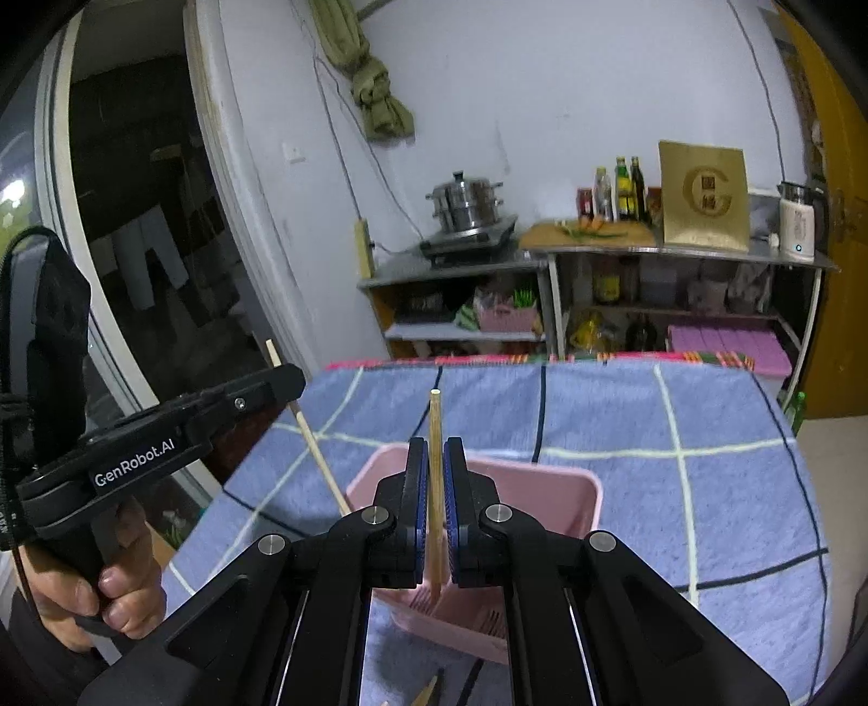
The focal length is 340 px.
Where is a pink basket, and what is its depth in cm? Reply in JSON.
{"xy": [502, 320], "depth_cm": 115.3}
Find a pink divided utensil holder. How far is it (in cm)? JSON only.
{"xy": [468, 618], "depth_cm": 20.9}
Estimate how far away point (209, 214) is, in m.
2.209
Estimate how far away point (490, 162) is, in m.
1.248
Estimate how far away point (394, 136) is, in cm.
131.6
